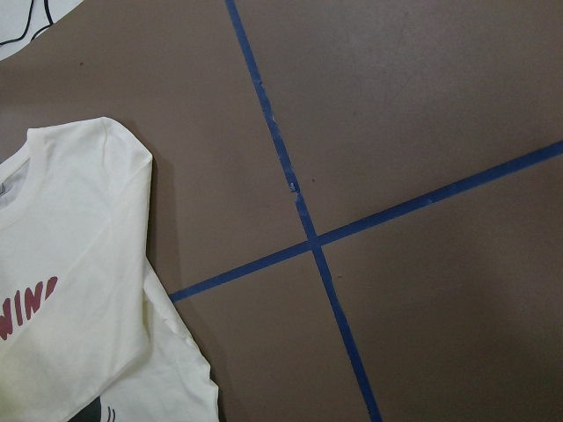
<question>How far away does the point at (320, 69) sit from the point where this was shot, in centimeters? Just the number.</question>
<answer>40.2</answer>
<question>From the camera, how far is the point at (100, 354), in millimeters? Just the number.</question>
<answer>473</answer>
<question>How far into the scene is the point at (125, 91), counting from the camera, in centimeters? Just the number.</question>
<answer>49.3</answer>
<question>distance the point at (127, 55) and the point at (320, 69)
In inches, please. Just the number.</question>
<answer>9.8</answer>
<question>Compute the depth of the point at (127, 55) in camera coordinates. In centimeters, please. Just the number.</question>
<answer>49.5</answer>
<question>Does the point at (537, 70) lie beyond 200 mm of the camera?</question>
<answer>yes</answer>
